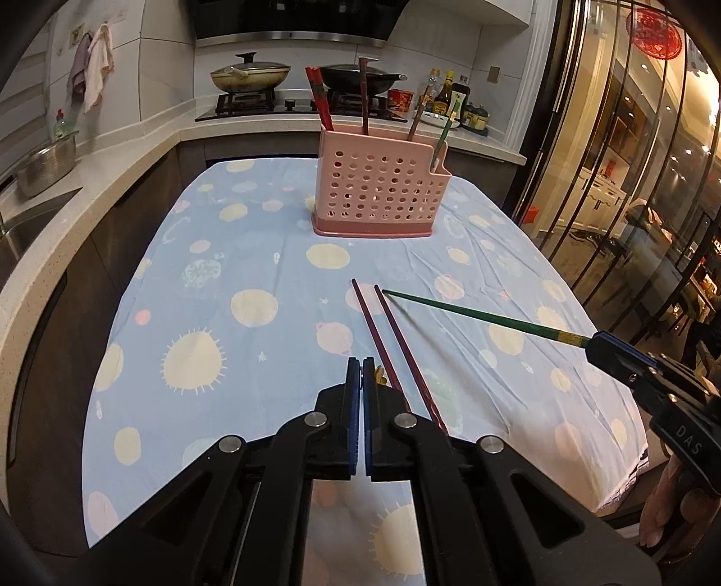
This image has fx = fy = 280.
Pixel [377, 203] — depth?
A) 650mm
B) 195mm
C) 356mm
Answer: C)
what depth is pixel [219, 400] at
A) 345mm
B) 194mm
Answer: B)
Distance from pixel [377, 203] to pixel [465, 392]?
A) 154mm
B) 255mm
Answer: B)
